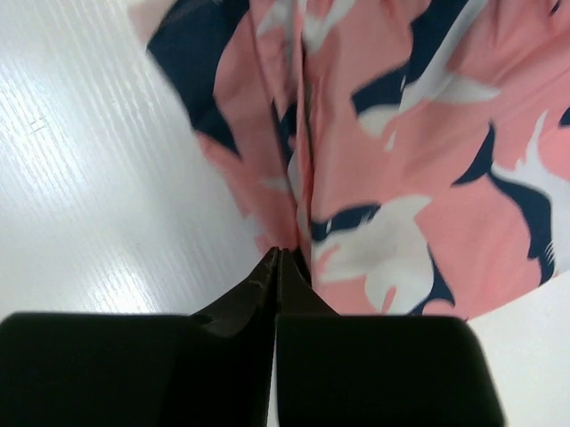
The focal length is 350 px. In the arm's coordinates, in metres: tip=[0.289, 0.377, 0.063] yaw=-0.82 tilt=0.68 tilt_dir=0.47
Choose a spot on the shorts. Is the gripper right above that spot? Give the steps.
Shorts: pixel (410, 178)
Where the gripper would land: (268, 231)
Offset right in the image ≈ 0.076 m
Offset up in the image ≈ 0.026 m
Image right, in the arm's axes = (cos(yaw), sin(yaw)) = (cos(-0.82), sin(-0.82)) = (0.682, -0.731)
Image up, in the arm's axes = (-sin(yaw), cos(yaw)) = (0.731, 0.682)
Move = offset right · image right + offset up · image up = 0.076 · (0.682, -0.731) + 0.026 · (0.731, 0.682) = (0.071, -0.038) m
Goal = tip + move = (0.289, 0.377) + (0.071, -0.038) = (0.360, 0.339) m
Distance to move = √(0.071² + (-0.038)²) = 0.081 m
Lined up (within 0.02 m)? 0.081 ≥ 0.02, so no
